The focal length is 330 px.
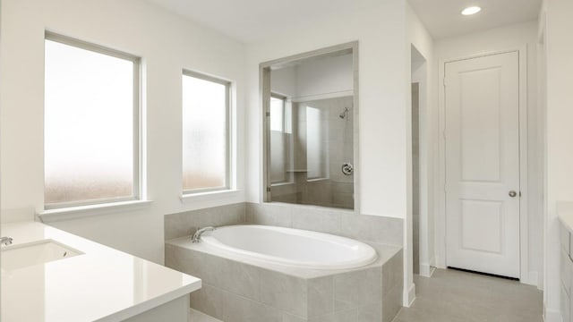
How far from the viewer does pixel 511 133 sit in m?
3.16

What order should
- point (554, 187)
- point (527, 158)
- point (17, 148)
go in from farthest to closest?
1. point (527, 158)
2. point (554, 187)
3. point (17, 148)

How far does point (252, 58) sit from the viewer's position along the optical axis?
3.58 m

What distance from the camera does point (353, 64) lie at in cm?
287

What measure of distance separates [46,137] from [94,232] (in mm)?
712

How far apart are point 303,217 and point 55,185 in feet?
6.62

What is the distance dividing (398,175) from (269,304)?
140 cm

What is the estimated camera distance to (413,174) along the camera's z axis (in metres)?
3.42

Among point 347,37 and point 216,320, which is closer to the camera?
point 216,320

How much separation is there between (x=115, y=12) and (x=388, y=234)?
8.98ft

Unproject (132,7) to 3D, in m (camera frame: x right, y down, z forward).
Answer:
(-1.20, -1.20, 2.54)

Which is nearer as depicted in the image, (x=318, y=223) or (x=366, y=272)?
(x=366, y=272)

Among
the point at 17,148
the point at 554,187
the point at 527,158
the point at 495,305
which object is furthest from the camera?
the point at 527,158

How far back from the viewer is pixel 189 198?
2984mm

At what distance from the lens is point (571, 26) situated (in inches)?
85.8

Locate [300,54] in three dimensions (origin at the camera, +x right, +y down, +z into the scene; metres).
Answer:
(0.14, -1.06, 3.21)

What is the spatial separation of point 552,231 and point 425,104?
1.59 meters

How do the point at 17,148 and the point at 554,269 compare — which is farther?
the point at 554,269

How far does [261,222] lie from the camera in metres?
3.49

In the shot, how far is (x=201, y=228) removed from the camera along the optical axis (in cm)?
305

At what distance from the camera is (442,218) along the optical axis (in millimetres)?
3537

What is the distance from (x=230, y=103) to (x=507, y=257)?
3215mm

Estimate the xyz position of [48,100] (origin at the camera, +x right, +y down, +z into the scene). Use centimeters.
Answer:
(-153, -39, 209)
